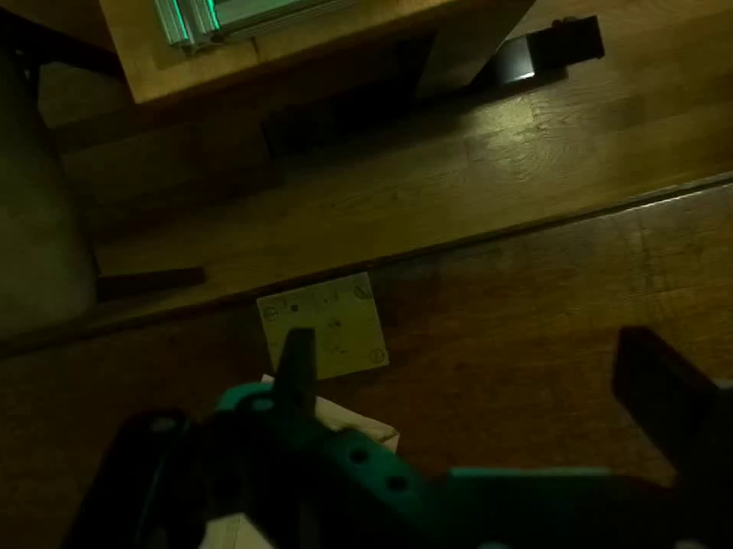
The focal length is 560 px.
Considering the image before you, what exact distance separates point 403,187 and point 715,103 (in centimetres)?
40.2

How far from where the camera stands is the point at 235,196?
74.4 centimetres

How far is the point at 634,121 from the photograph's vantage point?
71.0 centimetres

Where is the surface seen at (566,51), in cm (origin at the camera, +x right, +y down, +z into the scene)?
(23.9, -26.7, 67.1)

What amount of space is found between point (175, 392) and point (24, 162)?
0.225 metres

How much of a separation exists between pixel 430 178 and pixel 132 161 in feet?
1.293

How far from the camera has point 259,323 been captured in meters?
0.380

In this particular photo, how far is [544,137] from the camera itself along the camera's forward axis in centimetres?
71.7

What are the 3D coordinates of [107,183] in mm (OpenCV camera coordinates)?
(-346, -122, 748)

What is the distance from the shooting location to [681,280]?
0.365m

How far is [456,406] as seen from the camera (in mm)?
381

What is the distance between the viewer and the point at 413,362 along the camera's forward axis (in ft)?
1.244

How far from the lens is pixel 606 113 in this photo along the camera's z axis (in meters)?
0.710

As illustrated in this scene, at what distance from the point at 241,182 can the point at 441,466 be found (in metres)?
0.488

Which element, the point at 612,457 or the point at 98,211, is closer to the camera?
the point at 612,457

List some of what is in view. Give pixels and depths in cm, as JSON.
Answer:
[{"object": "floor", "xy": [512, 120], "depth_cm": 71.6}]

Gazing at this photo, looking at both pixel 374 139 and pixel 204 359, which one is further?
pixel 374 139
